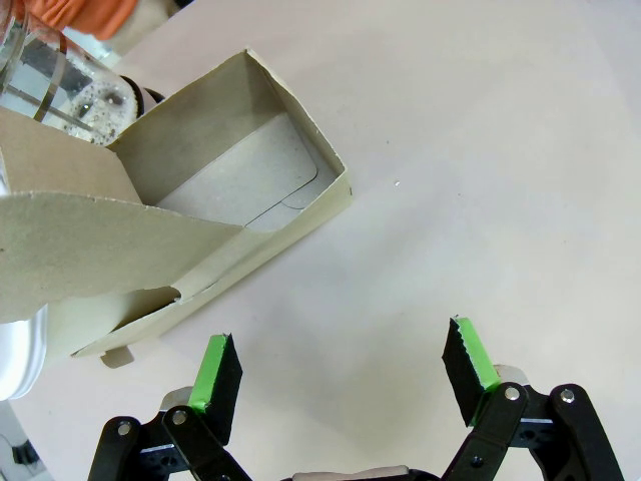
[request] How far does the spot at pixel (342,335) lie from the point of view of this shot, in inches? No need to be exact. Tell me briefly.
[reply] Looking through the camera, the spot at pixel (342,335) is about 9 inches away.
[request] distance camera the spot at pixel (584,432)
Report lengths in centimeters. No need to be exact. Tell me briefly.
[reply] Measured from the camera, the spot at pixel (584,432) is 7 centimeters away.
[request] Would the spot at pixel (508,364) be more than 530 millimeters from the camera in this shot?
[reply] nope
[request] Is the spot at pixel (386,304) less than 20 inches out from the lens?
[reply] yep
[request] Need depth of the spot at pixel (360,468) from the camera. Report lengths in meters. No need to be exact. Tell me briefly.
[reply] From the viewpoint of this photo, the spot at pixel (360,468) is 0.23 meters away.
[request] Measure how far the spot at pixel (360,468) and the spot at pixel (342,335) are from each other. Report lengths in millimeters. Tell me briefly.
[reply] The distance from the spot at pixel (360,468) to the spot at pixel (342,335) is 104 millimeters.
